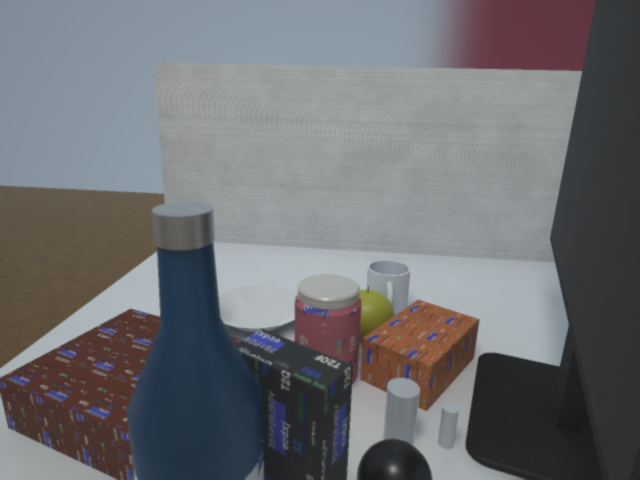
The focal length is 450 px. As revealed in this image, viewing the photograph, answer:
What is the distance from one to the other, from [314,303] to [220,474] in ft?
0.968

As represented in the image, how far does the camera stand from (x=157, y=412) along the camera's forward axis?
234 mm

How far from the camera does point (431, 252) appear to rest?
1057 millimetres

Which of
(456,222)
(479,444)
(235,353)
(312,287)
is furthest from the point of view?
(456,222)

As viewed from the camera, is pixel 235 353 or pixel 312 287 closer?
pixel 235 353

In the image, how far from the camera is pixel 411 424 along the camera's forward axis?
0.474 meters

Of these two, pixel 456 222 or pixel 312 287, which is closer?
pixel 312 287

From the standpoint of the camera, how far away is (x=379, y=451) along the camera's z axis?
0.394 metres

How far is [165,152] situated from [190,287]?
902 millimetres

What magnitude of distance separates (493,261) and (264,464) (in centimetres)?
82.5

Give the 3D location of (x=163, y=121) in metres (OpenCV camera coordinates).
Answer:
(-0.355, -0.269, 1.029)

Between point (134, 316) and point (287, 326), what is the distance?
231 millimetres

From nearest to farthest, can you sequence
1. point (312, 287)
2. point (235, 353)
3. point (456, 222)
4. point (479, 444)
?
point (235, 353) < point (479, 444) < point (312, 287) < point (456, 222)

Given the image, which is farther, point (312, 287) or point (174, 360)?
point (312, 287)

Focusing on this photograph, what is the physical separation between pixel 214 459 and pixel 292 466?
0.099 metres

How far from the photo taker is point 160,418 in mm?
233

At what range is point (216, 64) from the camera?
97.8 cm

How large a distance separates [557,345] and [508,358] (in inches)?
4.42

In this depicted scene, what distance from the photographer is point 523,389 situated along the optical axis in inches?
22.39

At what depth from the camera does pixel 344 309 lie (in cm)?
53.4

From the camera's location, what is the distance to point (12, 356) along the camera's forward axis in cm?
208.0

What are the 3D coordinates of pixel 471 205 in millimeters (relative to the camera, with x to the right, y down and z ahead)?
(338, -77, 1013)

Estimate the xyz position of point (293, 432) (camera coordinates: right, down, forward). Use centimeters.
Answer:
(-1.8, 13.1, 31.0)
